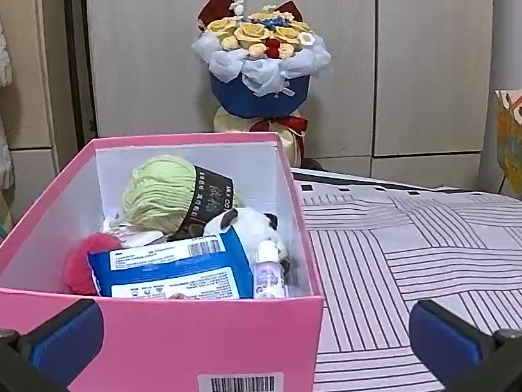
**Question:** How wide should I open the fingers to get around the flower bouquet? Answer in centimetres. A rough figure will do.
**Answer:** 27 centimeters

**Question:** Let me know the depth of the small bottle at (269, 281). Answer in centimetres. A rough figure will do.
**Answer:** 34 centimeters

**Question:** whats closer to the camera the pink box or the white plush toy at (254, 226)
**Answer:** the pink box

